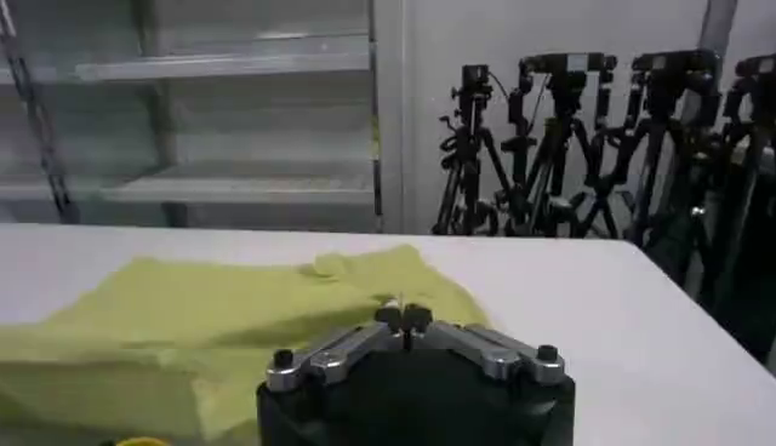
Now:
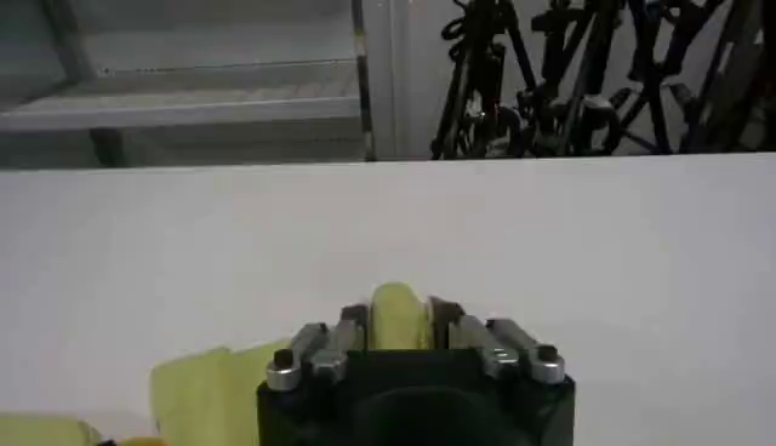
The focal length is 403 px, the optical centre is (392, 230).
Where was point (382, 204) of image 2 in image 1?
[376, 251]
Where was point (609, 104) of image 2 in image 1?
[568, 204]
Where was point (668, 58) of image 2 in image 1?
[615, 172]
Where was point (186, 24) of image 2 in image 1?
[251, 130]
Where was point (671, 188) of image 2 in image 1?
[540, 252]
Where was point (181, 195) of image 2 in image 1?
[267, 241]
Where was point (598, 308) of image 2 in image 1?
[471, 298]
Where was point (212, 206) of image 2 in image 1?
[285, 247]
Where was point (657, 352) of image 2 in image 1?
[490, 314]
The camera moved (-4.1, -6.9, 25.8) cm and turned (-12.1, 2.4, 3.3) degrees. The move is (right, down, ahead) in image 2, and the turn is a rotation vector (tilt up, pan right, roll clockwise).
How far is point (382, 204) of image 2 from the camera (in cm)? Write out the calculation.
In image 1: (376, 251)
Lens distortion: small
Without the rotation = (376, 251) rotated by (12.1, -2.4, -3.3) degrees = (357, 167)
Disparity in y = 167 − 204 = -37 px
Pixels from centre = 167 − 230 = -63 px
Depth = (focal length × move down − pixels from centre × move ahead) / disparity = (403 × (-6.9) − (-63) × 25.8) / (-37) = (-2780.7 − (-1625.4)) / (-37) = -1155.3 / (-37) = 31.2 cm
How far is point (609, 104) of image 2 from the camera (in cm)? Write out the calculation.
In image 1: (568, 204)
Lens distortion: small
Without the rotation = (568, 204) rotated by (12.1, -2.4, -3.3) degrees = (550, 107)
Disparity in x = 550 − 609 = -59 px
Pixels from centre = 550 − 392 = 158 px
Depth = (focal length × move right − pixels from centre × move ahead) / disparity = (403 × (-4.1) − 158 × 25.8) / (-59) = (-1652.3 − 4076.4) / (-59) = -5728.7 / (-59) = 97.1 cm
